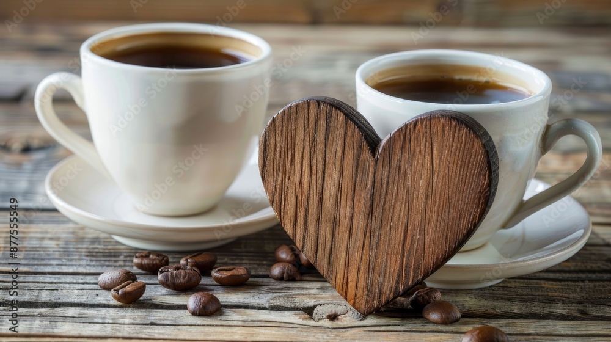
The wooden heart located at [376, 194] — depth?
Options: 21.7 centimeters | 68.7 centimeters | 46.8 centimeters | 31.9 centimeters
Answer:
31.9 centimeters
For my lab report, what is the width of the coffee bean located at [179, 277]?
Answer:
0.8 centimeters
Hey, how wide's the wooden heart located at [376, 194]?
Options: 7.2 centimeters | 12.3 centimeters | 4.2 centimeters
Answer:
7.2 centimeters
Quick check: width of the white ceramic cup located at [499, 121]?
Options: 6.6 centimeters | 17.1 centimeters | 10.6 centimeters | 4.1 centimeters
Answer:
6.6 centimeters
